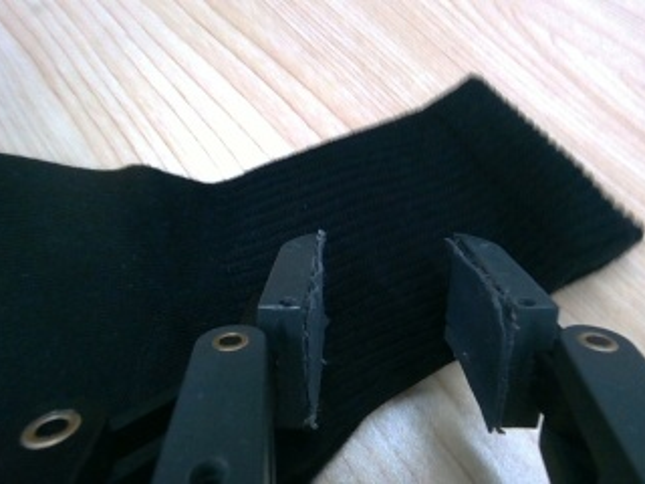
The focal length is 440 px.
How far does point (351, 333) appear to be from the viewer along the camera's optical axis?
0.313 ft

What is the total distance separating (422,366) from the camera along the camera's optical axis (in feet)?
0.30

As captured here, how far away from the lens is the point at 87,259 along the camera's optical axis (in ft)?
0.37

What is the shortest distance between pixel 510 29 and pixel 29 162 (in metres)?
0.19

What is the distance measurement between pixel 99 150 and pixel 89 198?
0.109 feet

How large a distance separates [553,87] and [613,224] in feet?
0.23

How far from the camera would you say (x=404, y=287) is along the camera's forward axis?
10.1 centimetres

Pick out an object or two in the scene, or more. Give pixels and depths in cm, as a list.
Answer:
- ribbed cuff [488, 172]: 12.8 cm

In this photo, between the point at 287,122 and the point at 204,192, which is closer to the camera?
the point at 204,192

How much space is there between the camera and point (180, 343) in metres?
0.10

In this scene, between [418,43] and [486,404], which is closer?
[486,404]

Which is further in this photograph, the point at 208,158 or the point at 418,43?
the point at 418,43

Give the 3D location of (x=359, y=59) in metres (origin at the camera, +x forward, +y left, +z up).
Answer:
(0.173, -0.015, 0.072)

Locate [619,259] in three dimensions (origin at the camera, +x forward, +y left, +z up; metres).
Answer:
(0.122, -0.087, -0.005)

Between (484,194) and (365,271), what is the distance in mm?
45

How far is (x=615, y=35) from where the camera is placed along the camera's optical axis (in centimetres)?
17.7

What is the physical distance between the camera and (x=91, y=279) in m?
0.11

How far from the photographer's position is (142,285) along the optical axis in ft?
0.35
